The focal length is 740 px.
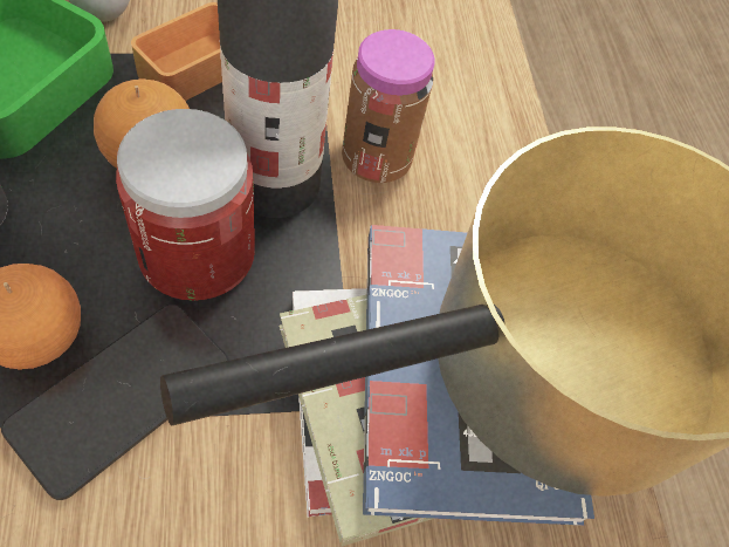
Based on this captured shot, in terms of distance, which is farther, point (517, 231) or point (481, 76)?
point (481, 76)

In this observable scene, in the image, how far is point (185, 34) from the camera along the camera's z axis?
0.68m

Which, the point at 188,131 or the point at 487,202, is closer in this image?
the point at 487,202

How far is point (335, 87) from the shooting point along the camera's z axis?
27.00 inches

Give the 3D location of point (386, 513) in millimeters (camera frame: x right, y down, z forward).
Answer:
(14, 147, 450)

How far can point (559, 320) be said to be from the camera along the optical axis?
511 mm

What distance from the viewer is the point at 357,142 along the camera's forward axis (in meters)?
0.59

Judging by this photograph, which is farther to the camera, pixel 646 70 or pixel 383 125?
pixel 646 70

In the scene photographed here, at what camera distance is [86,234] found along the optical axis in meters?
0.57

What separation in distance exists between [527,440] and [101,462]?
0.27 meters

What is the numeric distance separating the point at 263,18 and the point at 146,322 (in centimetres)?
23.1

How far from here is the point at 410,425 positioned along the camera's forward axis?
1.517 feet

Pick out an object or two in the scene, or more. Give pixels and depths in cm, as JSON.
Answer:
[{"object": "phone", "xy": [107, 402], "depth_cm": 49.7}, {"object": "jar", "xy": [386, 104], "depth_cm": 54.7}, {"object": "pot", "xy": [583, 302], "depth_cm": 52.0}]

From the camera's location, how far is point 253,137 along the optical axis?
0.52 metres

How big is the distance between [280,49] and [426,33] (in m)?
0.33

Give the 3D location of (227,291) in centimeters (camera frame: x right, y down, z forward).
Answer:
(-10.3, 1.3, 55.3)

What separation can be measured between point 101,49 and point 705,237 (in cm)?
50.0

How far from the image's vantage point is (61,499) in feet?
1.53
